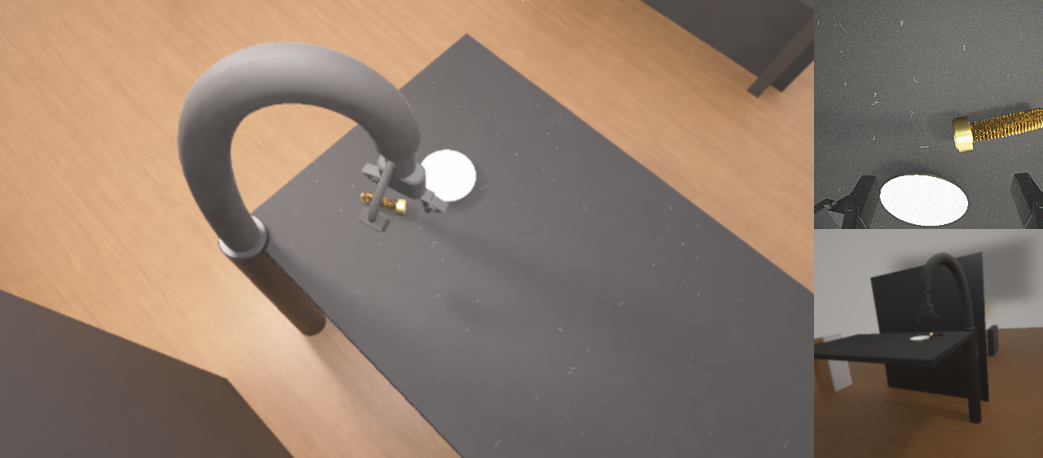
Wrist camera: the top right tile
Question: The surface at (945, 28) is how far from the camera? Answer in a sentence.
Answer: In this image, the depth of the surface at (945, 28) is roughly 5.3 inches.

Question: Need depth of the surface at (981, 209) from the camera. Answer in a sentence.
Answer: From the viewpoint of this photo, the surface at (981, 209) is 9.2 inches away.

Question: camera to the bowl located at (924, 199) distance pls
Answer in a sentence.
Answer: The depth of the bowl located at (924, 199) is 8.8 inches.

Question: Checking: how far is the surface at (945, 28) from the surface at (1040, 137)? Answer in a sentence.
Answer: Between the surface at (945, 28) and the surface at (1040, 137), the distance is 5.9 inches.

